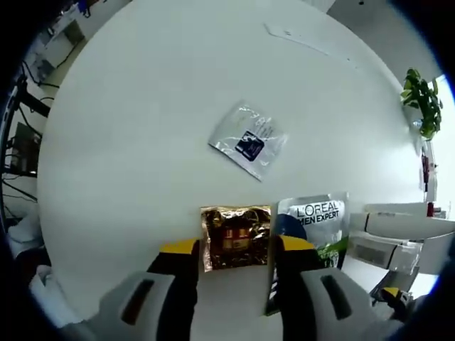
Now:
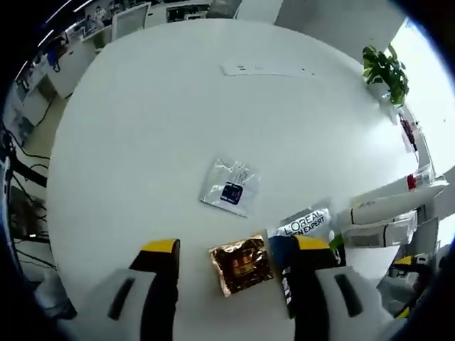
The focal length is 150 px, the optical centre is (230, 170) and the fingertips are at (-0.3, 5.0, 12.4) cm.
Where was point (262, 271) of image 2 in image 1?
[258, 253]
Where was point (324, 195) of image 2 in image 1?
[342, 189]
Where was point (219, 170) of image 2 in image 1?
[242, 115]
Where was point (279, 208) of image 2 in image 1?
[296, 184]
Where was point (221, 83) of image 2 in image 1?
[262, 38]
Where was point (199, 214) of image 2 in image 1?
[205, 160]
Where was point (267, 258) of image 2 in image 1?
[268, 239]
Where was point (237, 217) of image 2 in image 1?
[248, 177]
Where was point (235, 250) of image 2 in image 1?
[234, 217]
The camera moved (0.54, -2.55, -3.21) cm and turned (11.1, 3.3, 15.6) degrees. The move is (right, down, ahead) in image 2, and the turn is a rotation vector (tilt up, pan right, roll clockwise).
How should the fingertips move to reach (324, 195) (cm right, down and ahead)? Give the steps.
In image 1: (342, 189)
Lens distortion: too large to triangulate
Depth ≈ 19.1 cm
Right of the camera ≈ 14.1 cm
Down from the camera ≈ 3.8 cm
From the fingertips = (right, down, depth) - fingertips = (14.1, 3.8, 19.1) - (-0.3, 5.0, 12.4) = (14.4, -1.2, 6.7) cm
Between the fingers? no
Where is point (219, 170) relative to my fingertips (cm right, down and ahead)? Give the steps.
In image 1: (242, 115)
Lens distortion: too large to triangulate
Depth ≈ 18.4 cm
Right of the camera = (x - centre x) * depth / focal length = (219 - 230) * 18.4 / 150 = -1.3 cm
Down from the camera = (y - centre y) * depth / focal length = (170 - 170) * 18.4 / 150 = 0.0 cm
From the fingertips = (right, down, depth) - fingertips = (-1.3, 0.0, 18.4) - (-0.3, 5.0, 12.4) = (-1.0, -5.0, 6.0) cm
Between the fingers? no
